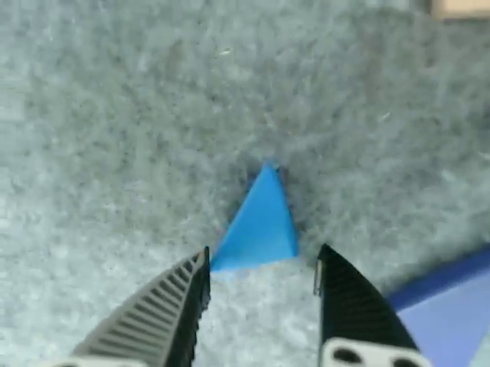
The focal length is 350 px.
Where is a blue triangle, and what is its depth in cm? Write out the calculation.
Pixel: (259, 238)
Opposite edges: (237, 215), (297, 249)
Size in the image = sqrt((297 - 237)^2 + (249 - 215)^2) = 69 px
True size: about 2.3 cm
Depth = focal length * true size / size in the image = 350 * 2.3 / 69 = 11.7 cm
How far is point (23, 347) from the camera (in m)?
0.159
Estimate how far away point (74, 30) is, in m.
0.109
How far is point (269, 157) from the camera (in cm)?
11.3
